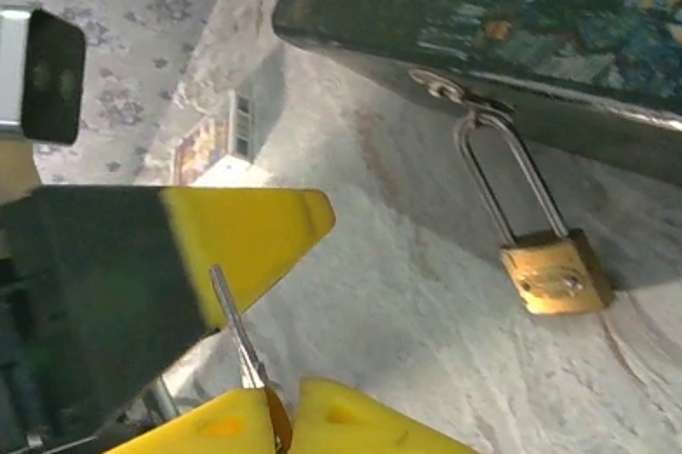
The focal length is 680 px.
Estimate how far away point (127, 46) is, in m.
0.665
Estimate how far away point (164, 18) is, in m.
0.671
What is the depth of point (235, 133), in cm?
46.9
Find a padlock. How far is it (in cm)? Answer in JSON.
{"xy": [557, 273], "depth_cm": 21.5}
